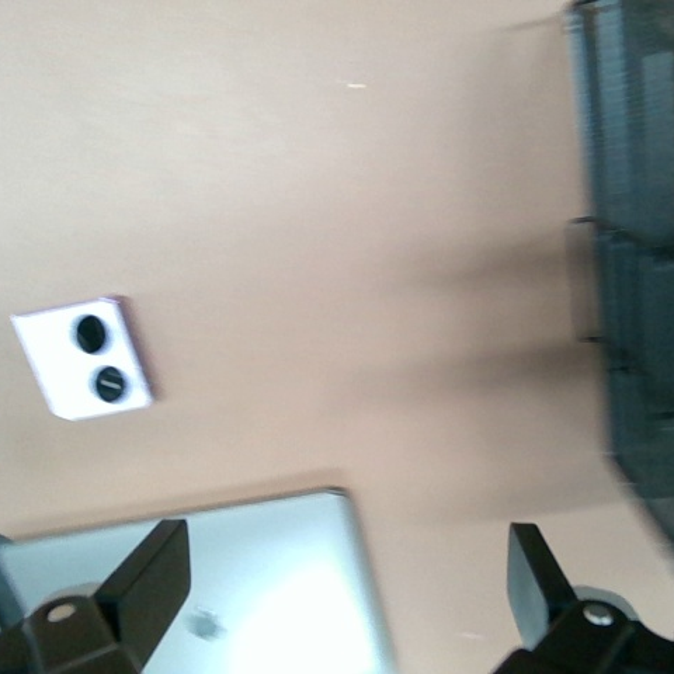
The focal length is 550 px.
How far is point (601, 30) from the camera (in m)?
0.28
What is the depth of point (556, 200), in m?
0.38
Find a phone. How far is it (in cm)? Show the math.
Pixel: (82, 358)
Endpoints: (63, 306), (104, 415)
Apparent size = √((104 - 63)² + (415 - 306)²) = 116 px
Actual size ≈ 9.0 cm
Distance from the camera = focal length × actual size / apparent size = 550 × 9.0 / 116 = 42.7 cm
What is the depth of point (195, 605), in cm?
48.0
